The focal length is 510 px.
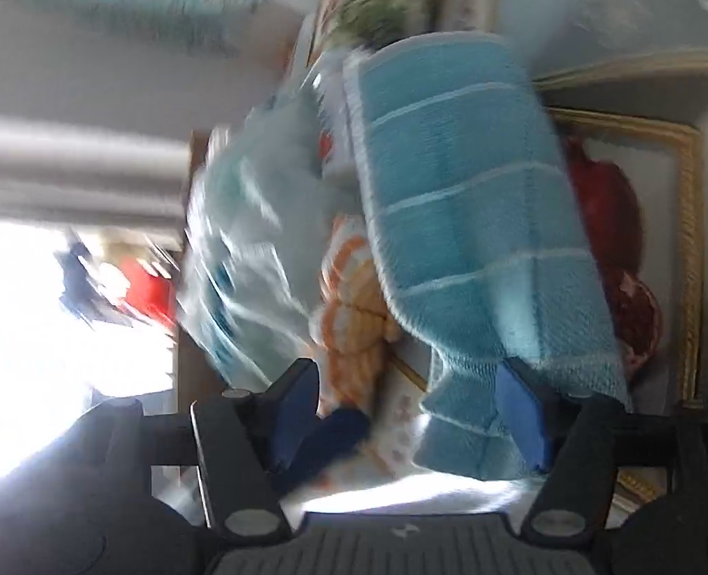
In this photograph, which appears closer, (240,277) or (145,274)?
(240,277)

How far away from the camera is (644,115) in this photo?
0.398 ft

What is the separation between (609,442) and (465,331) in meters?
0.063

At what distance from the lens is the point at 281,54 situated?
6.030 ft

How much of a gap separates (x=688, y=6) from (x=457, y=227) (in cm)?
9.1

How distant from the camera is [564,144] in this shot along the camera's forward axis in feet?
0.512

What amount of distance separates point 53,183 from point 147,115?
407mm

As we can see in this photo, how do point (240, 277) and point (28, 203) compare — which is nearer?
point (240, 277)

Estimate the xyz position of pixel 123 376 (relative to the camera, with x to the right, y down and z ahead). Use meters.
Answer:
(-1.184, 0.468, 2.468)

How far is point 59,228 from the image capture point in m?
1.600

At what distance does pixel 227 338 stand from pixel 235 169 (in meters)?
0.115

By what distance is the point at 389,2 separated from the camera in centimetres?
24.3

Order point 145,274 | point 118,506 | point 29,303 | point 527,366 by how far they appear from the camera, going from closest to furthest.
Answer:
point 118,506 < point 527,366 < point 145,274 < point 29,303

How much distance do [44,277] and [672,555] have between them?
3.129 meters

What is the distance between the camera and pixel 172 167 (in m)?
1.639

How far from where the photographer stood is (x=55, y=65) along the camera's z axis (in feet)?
4.978

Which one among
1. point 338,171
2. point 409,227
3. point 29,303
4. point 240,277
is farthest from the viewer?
point 29,303

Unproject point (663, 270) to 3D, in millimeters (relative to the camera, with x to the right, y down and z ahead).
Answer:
(80, -3, 118)

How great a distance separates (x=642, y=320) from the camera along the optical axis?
125 mm

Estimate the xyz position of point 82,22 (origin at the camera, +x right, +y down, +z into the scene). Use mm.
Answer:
(-1061, -967, 1598)

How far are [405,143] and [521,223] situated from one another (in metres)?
0.044

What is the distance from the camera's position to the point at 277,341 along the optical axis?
32.0cm

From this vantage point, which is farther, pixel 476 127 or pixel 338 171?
pixel 338 171
